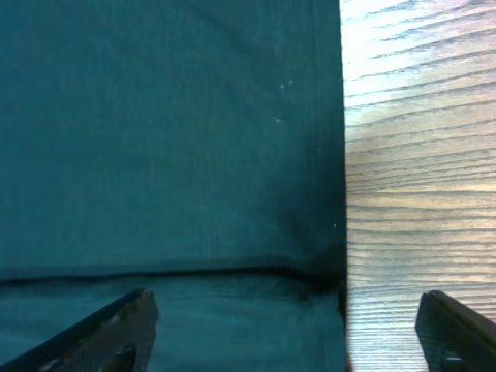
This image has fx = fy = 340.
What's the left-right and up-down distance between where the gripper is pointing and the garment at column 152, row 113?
left 0.100 m, then up 0.017 m
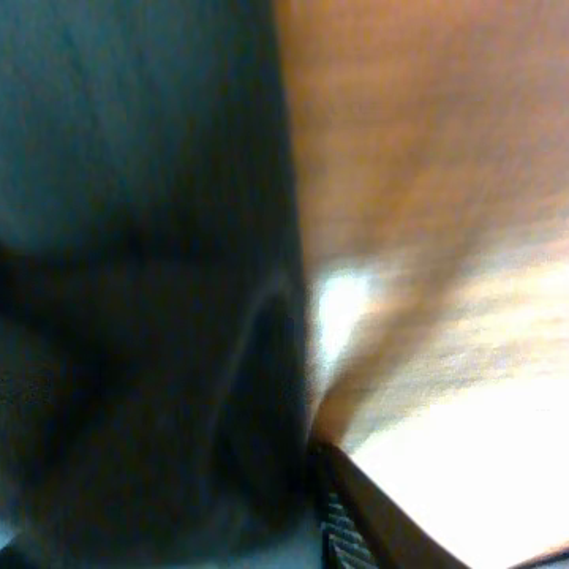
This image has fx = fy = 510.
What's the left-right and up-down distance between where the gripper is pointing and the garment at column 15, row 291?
left 0.026 m, then up 0.043 m
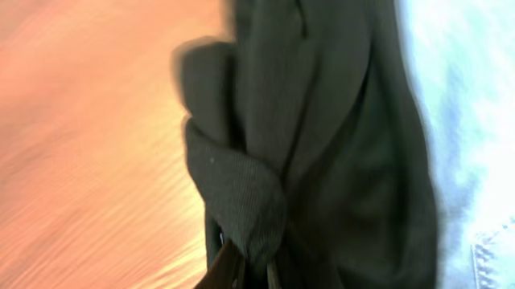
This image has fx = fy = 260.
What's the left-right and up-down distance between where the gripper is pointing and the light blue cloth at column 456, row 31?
right 0.173 m, then up 0.067 m
